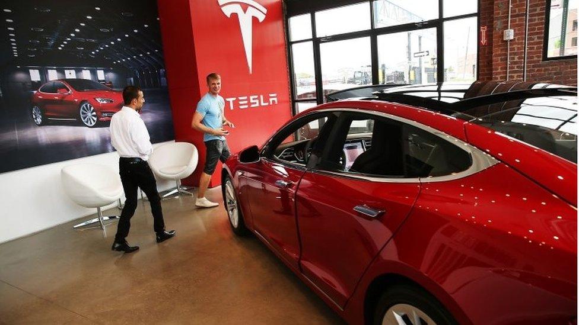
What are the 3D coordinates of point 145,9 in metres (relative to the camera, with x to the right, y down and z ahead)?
(-2.04, -2.18, 5.46)

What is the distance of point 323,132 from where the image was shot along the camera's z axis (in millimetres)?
2189

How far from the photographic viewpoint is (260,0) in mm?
6648

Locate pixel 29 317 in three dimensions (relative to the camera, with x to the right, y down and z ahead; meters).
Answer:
(-1.81, 1.08, 2.68)

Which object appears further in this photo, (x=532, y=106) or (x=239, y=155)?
(x=239, y=155)

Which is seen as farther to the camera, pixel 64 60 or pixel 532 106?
pixel 64 60

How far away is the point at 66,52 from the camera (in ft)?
15.4

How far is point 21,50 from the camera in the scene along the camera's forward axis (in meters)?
4.32

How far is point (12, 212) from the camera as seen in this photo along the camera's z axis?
4293 mm

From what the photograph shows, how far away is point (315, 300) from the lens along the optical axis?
2.52 m

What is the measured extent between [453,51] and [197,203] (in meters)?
4.49

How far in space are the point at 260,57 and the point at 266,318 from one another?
5.08 metres

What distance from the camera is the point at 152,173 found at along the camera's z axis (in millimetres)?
3662

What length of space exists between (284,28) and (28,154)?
191 inches

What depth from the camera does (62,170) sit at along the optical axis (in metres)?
4.35

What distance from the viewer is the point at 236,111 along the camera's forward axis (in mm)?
6062

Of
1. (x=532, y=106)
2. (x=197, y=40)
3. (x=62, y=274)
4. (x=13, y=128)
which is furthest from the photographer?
(x=197, y=40)

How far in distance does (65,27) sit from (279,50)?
3576 mm

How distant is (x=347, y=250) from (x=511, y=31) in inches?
195

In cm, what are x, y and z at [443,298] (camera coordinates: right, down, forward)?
(50, 44, 126)

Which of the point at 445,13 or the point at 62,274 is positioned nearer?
the point at 62,274

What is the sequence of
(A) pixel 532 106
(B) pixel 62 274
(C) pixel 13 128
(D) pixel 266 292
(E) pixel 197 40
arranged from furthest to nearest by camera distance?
1. (E) pixel 197 40
2. (C) pixel 13 128
3. (B) pixel 62 274
4. (D) pixel 266 292
5. (A) pixel 532 106

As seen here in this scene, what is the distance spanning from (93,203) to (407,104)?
147 inches
